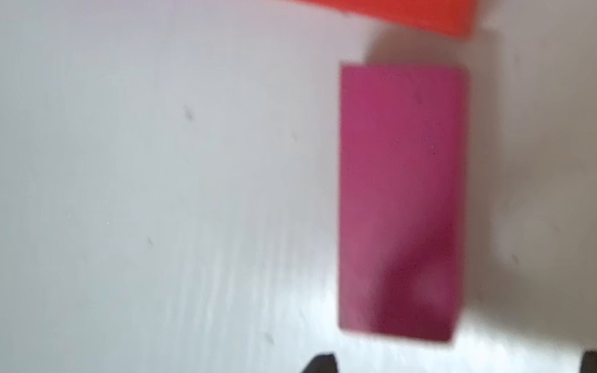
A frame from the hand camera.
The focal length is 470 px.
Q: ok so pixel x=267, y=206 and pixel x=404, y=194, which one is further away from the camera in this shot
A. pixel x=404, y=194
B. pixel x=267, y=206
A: B.
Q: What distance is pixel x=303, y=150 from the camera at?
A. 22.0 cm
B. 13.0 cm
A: B.
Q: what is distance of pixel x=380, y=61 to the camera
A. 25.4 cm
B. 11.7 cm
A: B.
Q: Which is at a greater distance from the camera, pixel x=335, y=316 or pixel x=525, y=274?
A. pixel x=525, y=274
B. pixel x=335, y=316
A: B.
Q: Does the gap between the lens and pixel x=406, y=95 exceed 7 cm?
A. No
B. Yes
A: B.
